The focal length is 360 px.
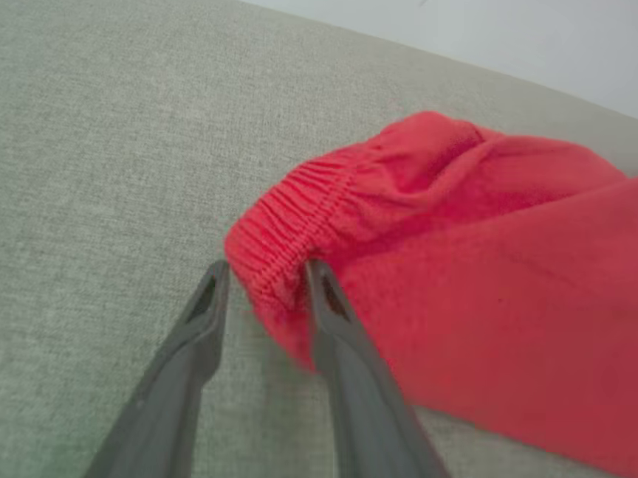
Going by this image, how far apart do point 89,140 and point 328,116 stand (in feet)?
0.400

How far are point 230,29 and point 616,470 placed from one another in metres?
0.298

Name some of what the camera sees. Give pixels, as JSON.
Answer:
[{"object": "garment", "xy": [528, 291]}]

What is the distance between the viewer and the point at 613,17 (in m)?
0.499

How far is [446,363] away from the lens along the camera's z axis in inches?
5.09

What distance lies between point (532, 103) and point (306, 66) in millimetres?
201

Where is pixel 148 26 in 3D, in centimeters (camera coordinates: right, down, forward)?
(-10.3, -12.9, 20.9)

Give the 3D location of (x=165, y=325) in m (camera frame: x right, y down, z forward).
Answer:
(-0.050, 0.029, 0.111)

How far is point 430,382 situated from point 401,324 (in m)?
0.025

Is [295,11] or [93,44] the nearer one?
[93,44]

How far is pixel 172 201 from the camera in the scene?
0.136 m

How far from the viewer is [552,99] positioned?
0.347m

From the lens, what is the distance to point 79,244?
114 mm

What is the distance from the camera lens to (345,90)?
9.02 inches

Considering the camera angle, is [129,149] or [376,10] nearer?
[129,149]

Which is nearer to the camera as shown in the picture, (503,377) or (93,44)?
(503,377)

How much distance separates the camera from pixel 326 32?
0.943ft

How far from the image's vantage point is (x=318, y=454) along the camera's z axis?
4.22 inches
